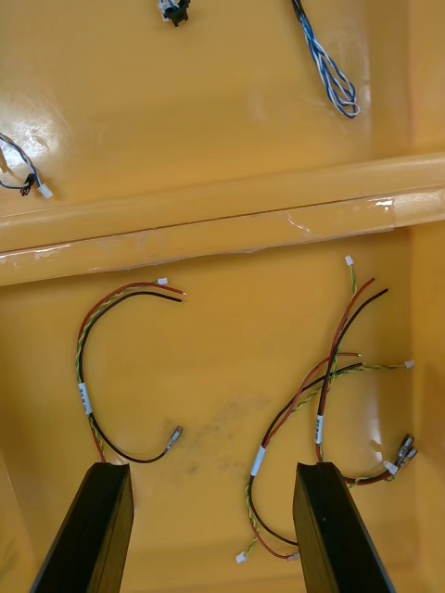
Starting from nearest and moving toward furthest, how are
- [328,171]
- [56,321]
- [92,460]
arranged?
[328,171], [56,321], [92,460]

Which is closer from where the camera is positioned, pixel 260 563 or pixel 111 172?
pixel 111 172

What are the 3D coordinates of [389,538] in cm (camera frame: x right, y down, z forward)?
(13.6, 18.9, 28.1)

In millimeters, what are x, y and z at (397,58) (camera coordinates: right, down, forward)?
(105, -137, 208)

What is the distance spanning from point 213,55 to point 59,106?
0.09m

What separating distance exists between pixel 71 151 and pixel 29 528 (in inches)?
11.00

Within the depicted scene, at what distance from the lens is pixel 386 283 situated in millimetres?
237

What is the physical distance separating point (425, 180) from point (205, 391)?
0.591 ft

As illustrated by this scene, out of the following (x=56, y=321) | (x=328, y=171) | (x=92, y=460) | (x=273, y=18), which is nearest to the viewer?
(x=328, y=171)

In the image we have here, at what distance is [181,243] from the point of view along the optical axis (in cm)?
16.8

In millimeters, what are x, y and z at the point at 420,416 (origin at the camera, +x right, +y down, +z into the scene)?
(144, 84, 253)

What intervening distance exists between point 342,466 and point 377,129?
0.23 meters

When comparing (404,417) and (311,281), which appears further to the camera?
(404,417)

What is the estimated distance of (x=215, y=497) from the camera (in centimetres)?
27.2

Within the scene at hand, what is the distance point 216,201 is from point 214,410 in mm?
154

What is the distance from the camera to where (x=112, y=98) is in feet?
0.69

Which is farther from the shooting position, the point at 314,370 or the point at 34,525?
the point at 34,525

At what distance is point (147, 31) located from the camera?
0.20 metres

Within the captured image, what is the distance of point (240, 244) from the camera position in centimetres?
16.7

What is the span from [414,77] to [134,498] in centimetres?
33.6

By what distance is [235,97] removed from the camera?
212 millimetres

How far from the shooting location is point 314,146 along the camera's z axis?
21.8 centimetres

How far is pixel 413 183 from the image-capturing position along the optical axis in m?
0.16
